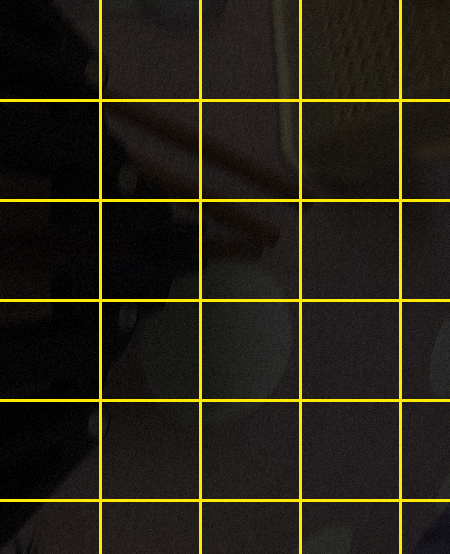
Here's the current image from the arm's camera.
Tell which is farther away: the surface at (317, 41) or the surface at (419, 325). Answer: the surface at (419, 325)
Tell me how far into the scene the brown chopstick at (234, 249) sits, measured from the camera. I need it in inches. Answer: about 5.5 in
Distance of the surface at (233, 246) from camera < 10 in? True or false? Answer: true
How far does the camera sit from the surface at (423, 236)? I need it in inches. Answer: about 8.1 in
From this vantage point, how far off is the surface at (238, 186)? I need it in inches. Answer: about 5.6 in
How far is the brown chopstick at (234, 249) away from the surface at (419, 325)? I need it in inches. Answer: about 5.9 in
